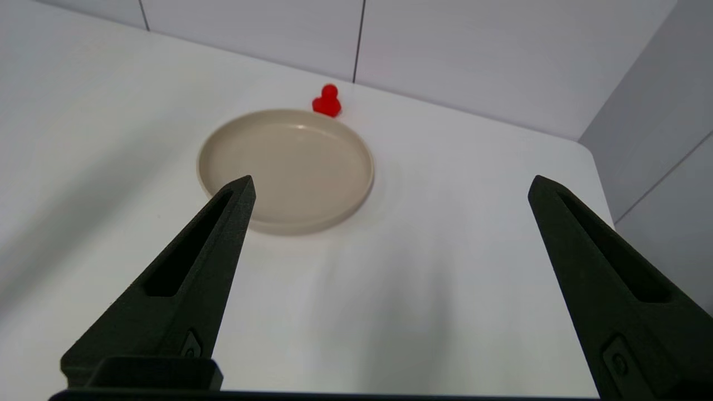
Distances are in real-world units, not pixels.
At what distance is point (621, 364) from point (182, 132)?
1.750ft

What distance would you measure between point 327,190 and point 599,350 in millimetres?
372

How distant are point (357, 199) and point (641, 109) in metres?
0.69

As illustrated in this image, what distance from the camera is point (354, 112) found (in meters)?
0.58

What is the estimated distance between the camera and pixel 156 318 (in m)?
0.07

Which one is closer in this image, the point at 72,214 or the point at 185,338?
the point at 185,338

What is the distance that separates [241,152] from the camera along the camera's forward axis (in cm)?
46.9

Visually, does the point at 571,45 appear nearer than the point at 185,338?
No

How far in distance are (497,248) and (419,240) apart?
9.5 cm

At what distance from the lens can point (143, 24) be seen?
68.1 cm

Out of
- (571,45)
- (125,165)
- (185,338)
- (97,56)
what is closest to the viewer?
(185,338)

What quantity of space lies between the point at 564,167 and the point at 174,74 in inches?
25.65

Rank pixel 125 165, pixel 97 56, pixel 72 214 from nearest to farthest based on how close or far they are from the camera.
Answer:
1. pixel 72 214
2. pixel 125 165
3. pixel 97 56

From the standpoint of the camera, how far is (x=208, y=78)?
602 mm

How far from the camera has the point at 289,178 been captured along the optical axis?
0.45 m

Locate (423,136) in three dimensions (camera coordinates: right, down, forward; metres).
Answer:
(0.102, -0.105, 0.565)

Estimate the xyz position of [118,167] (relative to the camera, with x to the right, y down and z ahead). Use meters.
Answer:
(-0.293, -0.044, 0.437)

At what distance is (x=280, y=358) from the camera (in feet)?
0.99

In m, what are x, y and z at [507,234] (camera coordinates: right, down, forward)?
(0.183, 0.039, 0.440)

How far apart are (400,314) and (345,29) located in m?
0.47

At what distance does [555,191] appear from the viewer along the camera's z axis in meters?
0.12

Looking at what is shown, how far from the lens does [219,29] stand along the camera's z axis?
65.0cm

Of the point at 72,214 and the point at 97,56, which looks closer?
the point at 72,214
